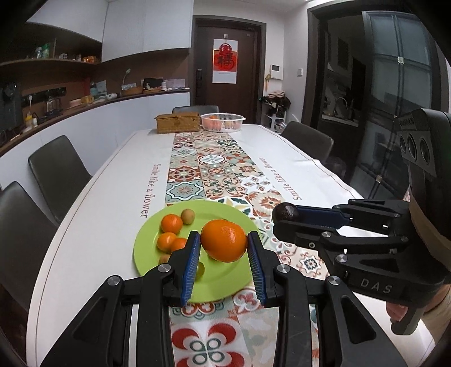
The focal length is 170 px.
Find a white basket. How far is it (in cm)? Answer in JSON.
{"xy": [223, 122], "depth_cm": 90.2}
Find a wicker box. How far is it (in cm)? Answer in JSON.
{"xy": [177, 122], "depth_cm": 90.7}
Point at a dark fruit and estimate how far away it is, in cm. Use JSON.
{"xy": [285, 212], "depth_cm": 14.4}
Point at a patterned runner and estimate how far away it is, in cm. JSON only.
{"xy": [217, 169], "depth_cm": 55.0}
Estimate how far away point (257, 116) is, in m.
2.247
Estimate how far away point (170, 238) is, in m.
0.271
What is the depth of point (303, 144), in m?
0.779
